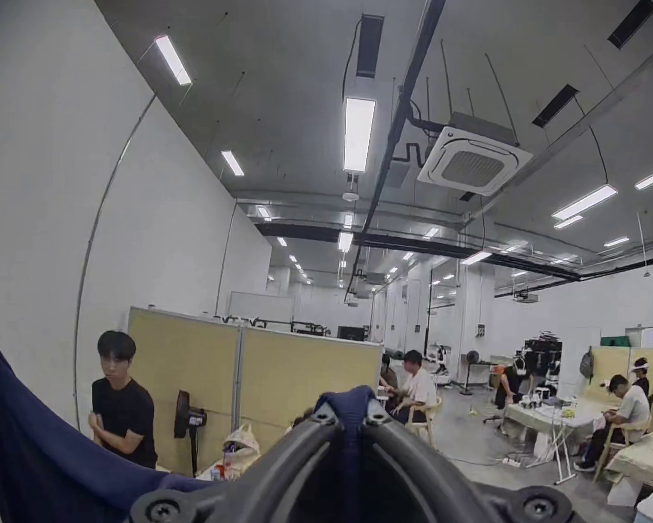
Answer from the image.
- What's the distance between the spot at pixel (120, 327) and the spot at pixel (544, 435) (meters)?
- approx. 4.614 m
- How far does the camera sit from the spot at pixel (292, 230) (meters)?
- approx. 6.639 m
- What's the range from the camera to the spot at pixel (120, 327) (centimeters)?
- approx. 167.8 cm
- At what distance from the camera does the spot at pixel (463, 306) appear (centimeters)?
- approx. 665.3 cm
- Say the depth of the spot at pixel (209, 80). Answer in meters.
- approx. 3.950 m
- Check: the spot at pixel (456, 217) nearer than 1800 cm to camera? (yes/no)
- yes
